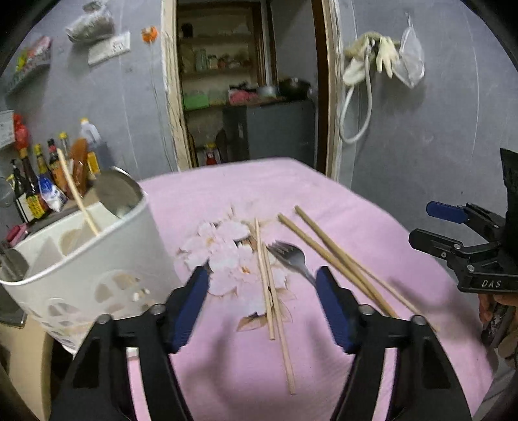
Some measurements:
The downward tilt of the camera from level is 33°.
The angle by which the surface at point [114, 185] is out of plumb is 3°.
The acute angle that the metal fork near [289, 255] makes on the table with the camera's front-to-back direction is 32°.
